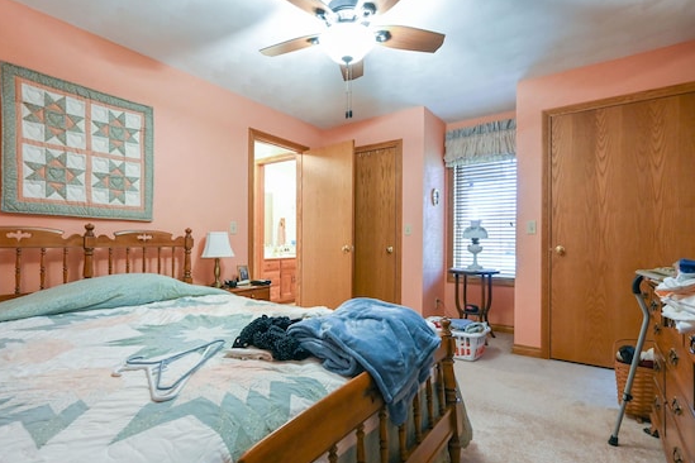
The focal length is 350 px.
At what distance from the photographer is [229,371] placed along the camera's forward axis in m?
0.96

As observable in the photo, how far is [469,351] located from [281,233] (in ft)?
13.4

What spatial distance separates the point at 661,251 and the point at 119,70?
430 centimetres

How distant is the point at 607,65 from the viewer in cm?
296

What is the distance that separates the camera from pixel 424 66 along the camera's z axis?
294 cm

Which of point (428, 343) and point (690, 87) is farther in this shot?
point (690, 87)

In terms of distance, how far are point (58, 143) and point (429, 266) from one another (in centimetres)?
339

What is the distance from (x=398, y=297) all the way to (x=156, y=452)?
3401 mm

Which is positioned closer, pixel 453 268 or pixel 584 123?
pixel 584 123

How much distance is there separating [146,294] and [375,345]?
1.64 metres

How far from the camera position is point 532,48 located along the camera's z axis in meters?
2.73

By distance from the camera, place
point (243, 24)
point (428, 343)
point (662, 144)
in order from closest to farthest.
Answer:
point (428, 343) → point (243, 24) → point (662, 144)

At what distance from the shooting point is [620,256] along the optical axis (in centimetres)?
285

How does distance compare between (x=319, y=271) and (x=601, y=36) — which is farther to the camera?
(x=319, y=271)

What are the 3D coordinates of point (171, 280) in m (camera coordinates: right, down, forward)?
(-1.18, 0.33, 2.24)

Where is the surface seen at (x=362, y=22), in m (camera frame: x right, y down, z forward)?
(0.08, -1.16, 1.97)

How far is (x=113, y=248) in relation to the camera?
94.7 inches

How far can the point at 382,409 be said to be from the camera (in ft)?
3.36

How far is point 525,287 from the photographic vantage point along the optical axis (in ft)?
10.6

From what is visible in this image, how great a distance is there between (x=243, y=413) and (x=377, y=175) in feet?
11.6

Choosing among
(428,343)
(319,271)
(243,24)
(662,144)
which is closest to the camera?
(428,343)

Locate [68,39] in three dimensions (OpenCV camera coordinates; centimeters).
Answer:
(-187, -128, 228)

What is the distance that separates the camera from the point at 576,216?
3020 mm
